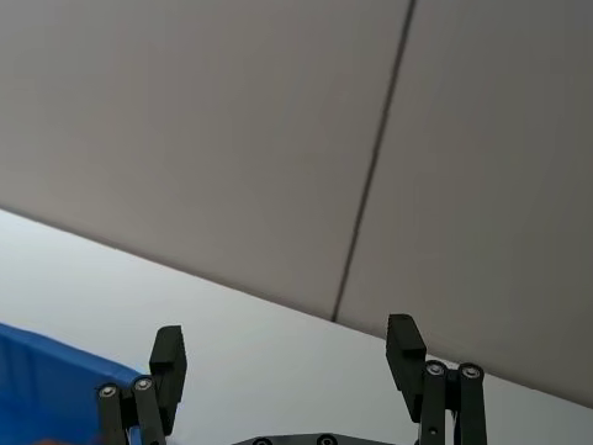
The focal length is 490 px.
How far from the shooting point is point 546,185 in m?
0.45

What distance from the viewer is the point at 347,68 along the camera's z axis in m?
0.46

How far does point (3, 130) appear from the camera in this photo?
62.4cm

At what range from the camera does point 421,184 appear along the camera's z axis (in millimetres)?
482

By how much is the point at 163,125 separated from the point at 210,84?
8.0 cm

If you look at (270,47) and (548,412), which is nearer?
(270,47)

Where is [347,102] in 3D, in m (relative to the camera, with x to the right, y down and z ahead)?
(0.049, -0.116, 0.471)

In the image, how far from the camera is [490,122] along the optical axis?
438mm

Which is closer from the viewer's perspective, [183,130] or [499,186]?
[499,186]

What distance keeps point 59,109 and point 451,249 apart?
0.49 meters

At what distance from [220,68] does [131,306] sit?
280mm

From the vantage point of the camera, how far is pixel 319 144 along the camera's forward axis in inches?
19.59

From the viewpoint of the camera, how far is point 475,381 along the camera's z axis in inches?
5.55

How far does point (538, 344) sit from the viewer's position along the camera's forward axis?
514mm

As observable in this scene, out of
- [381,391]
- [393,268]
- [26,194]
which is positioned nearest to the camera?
[381,391]

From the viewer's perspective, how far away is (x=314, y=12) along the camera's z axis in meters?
0.44

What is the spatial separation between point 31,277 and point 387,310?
414 mm

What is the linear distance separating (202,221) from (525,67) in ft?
1.23

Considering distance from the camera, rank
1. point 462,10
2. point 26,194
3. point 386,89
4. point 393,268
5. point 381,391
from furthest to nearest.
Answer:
point 26,194 → point 393,268 → point 381,391 → point 386,89 → point 462,10

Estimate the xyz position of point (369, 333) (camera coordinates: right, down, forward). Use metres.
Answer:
(0.084, 0.130, 0.575)

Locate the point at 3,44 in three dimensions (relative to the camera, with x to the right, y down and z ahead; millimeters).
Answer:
(-358, -217, 566)

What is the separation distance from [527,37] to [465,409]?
365 mm

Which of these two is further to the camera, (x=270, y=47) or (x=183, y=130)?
(x=183, y=130)
